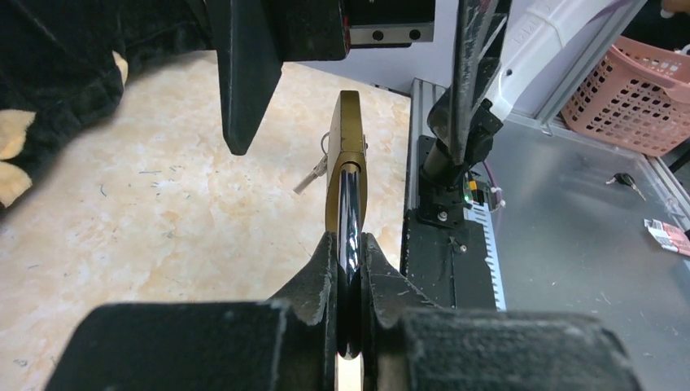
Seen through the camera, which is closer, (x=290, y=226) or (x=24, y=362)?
(x=24, y=362)

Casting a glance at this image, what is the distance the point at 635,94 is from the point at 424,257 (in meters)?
0.586

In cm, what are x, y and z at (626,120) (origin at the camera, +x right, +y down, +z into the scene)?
(57.7, -15.6, 72.6)

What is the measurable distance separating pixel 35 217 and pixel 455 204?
0.506 m

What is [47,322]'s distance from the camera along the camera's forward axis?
0.993ft

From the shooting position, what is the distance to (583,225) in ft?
1.870

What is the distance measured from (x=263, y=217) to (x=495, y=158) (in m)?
0.435

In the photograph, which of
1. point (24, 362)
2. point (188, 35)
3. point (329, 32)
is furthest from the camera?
point (188, 35)

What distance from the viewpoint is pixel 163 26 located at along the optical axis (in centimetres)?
53.9

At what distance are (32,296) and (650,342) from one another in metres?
0.685

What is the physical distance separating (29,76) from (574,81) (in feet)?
2.856

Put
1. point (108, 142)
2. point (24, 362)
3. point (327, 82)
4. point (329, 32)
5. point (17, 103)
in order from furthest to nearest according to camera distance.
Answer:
point (327, 82)
point (108, 142)
point (17, 103)
point (24, 362)
point (329, 32)

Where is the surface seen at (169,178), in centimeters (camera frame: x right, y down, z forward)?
(-22.6, -2.1, 43.7)

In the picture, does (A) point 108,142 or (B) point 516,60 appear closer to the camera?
(B) point 516,60

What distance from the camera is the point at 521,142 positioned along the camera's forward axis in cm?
70.3

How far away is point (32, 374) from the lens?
277 millimetres

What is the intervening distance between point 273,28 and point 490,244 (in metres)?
0.413

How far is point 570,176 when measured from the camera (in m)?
0.661

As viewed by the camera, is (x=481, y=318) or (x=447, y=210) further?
(x=447, y=210)

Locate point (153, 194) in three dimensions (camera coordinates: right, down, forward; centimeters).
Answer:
(-23.5, -0.2, 41.7)

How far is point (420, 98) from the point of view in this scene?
0.711 meters

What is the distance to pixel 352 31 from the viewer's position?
19.1 centimetres

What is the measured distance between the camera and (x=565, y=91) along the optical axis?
0.729 metres
